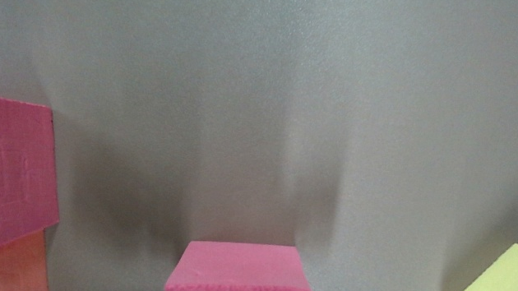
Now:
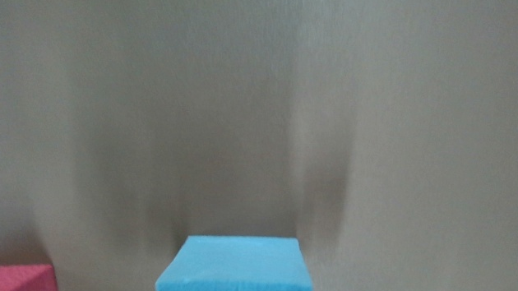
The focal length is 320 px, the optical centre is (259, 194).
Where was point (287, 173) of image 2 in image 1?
[310, 18]
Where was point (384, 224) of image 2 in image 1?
[405, 82]
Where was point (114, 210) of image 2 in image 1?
[125, 47]
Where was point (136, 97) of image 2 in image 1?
out of view
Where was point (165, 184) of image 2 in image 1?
[182, 22]
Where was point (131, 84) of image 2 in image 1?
out of view
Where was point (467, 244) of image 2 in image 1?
[487, 110]
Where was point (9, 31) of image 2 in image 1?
out of view
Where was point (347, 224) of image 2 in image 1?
[368, 79]
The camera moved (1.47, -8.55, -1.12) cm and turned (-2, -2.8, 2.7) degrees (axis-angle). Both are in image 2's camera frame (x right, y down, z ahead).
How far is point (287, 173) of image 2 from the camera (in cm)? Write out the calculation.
Same point in image 1: (310, 18)
Lens distortion: small
Corrected for the turn = (310, 18) rotated by (2, 2.8, -2.7) degrees = (318, -1)
Shift in y = -1 − 173 = -174 px
Pixels from centre = -1 − 194 = -195 px
Depth = (focal length × move down − pixels from centre × move ahead) / shift = (320 × (-8.55) − (-195) × (-1.12)) / (-174) = (-2736 − 218.4) / (-174) = -2954.4 / (-174) = 17.0 cm
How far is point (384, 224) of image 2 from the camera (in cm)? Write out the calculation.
Same point in image 1: (405, 82)
Lens distortion: small
Corrected for the turn = (405, 82) rotated by (2, 2.8, -2.7) degrees = (421, 59)
Shift in y = 59 − 224 = -165 px
Pixels from centre = 59 − 194 = -135 px
Depth = (focal length × move down − pixels from centre × move ahead) / shift = (320 × (-8.55) − (-135) × (-1.12)) / (-165) = (-2736 − 151.2) / (-165) = -2887.2 / (-165) = 17.5 cm
